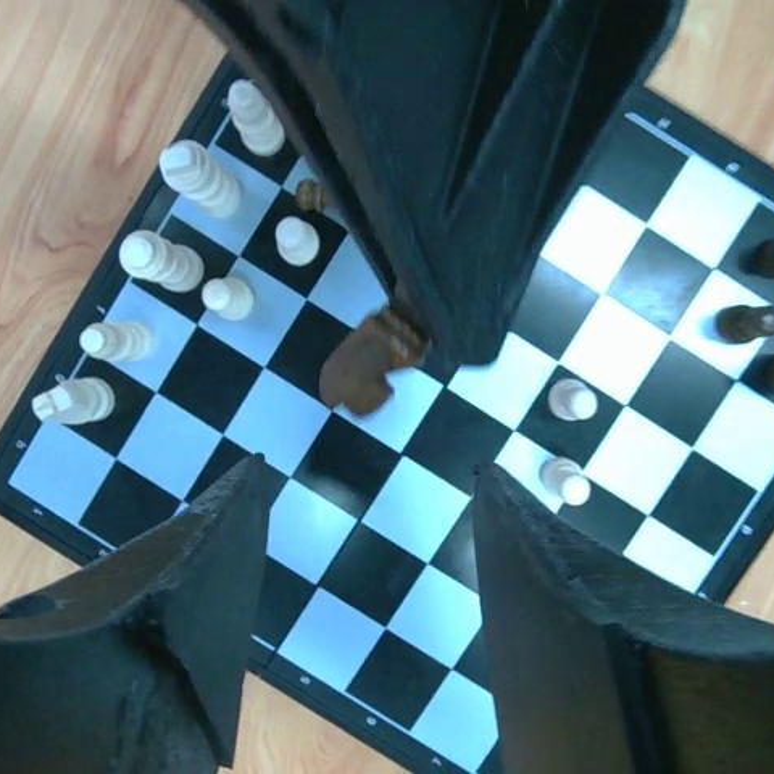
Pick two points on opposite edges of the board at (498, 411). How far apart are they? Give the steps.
True size ≈ 28.1 cm
Edges: (145, 190), (745, 565)
Size in pixels = √((745 - 145)² + (565 - 190)²) = 708 px
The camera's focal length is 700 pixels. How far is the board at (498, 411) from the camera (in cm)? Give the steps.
Depth = focal length × true size / size in pixels = 700 × 28.1 / 708 = 27.8 cm
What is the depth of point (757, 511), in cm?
27.5
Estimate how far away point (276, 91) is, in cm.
13.3
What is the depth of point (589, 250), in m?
0.271
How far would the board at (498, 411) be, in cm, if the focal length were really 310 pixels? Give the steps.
Depth = focal length × true size / size in pixels = 310 × 28.1 / 708 = 12.3 cm
